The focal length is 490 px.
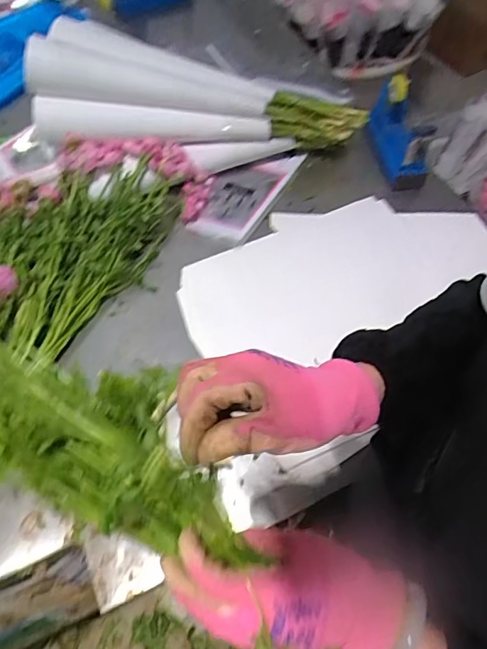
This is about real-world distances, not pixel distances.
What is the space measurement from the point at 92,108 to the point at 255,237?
0.383 metres

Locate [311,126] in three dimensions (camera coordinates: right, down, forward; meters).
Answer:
(0.128, -0.374, 0.924)

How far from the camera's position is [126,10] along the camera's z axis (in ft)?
4.611

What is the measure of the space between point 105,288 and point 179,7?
1.047 m

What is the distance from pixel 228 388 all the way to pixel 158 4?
152.7 centimetres

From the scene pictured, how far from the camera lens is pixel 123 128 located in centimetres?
96.2

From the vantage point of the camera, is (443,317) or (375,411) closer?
(375,411)

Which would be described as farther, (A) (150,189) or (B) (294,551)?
(A) (150,189)

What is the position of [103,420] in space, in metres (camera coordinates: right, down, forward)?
(-0.097, 0.067, 0.338)

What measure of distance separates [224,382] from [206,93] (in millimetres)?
765

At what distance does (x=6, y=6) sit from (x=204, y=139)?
2.910 feet

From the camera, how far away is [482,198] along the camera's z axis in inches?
49.74

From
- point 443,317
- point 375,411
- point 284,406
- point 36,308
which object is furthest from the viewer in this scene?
point 36,308

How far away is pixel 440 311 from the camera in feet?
1.362

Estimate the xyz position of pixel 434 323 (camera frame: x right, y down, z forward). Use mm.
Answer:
(151, -1, 388)

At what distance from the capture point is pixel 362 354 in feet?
1.166

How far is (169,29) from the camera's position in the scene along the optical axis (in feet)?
4.382

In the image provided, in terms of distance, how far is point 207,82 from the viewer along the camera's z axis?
0.903 m

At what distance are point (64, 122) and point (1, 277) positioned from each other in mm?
709

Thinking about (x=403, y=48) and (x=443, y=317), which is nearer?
(x=443, y=317)

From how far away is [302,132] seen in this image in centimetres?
93.4

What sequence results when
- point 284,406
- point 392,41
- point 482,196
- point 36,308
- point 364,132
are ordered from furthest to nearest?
point 392,41, point 482,196, point 364,132, point 36,308, point 284,406

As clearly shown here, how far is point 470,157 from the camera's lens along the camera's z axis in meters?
1.548
